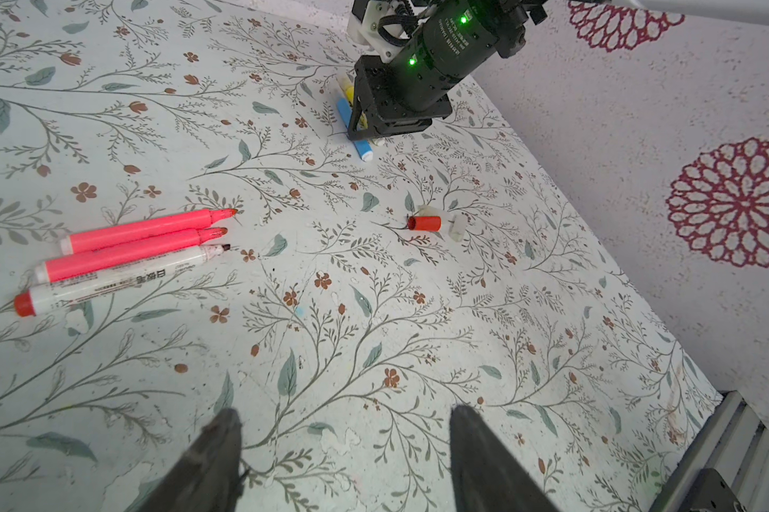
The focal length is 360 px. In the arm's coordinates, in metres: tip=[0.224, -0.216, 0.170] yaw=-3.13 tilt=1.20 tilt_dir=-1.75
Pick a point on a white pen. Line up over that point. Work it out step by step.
White pen: pixel (65, 293)
Spot straight below the gripper: (221, 492)
Offset right in the image ≈ -0.115 m
Offset up in the image ≈ 0.090 m
Image right, in the arm's axes = (cos(yaw), sin(yaw)) = (cos(-3.13), sin(-3.13)) = (-1.000, -0.012)
Image up, in the arm's axes = (-sin(yaw), cos(yaw)) = (0.012, -1.000)
Move = offset right × image right + offset up × image up = -0.115 × (-1.000, -0.012) + 0.090 × (0.012, -1.000) = (0.116, -0.089) m
Target = tip + move = (0.224, -0.216) + (0.116, -0.089) = (0.340, -0.305) m
Length of the move = √(0.116² + (-0.089)²) = 0.146 m
Lined up to begin with (within 0.02 m)? 0.146 ≥ 0.02, so no
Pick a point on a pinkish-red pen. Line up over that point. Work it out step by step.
Pinkish-red pen: pixel (79, 263)
Spot straight below the gripper: (221, 492)
Offset right in the image ≈ -0.115 m
Offset up in the image ≈ 0.109 m
Image right, in the arm's axes = (cos(yaw), sin(yaw)) = (cos(-3.13), sin(-3.13)) = (-1.000, -0.012)
Image up, in the arm's axes = (-sin(yaw), cos(yaw)) = (0.012, -1.000)
Move = offset right × image right + offset up × image up = -0.115 × (-1.000, -0.012) + 0.109 × (0.012, -1.000) = (0.116, -0.108) m
Target = tip + move = (0.224, -0.216) + (0.116, -0.108) = (0.340, -0.324) m
Length of the move = √(0.116² + (-0.108)²) = 0.158 m
Lined up to begin with (within 0.02 m)? 0.158 ≥ 0.02, so no
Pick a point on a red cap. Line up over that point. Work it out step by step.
Red cap: pixel (23, 301)
Spot straight below the gripper: (221, 492)
Offset right in the image ≈ -0.132 m
Offset up in the image ≈ 0.081 m
Image right, in the arm's axes = (cos(yaw), sin(yaw)) = (cos(-3.13), sin(-3.13)) = (-1.000, -0.012)
Image up, in the arm's axes = (-sin(yaw), cos(yaw)) = (0.012, -1.000)
Move = offset right × image right + offset up × image up = -0.132 × (-1.000, -0.012) + 0.081 × (0.012, -1.000) = (0.133, -0.079) m
Target = tip + move = (0.224, -0.216) + (0.133, -0.079) = (0.357, -0.295) m
Length of the move = √(0.133² + (-0.079)²) = 0.155 m
Lined up to begin with (within 0.02 m)? 0.155 ≥ 0.02, so no
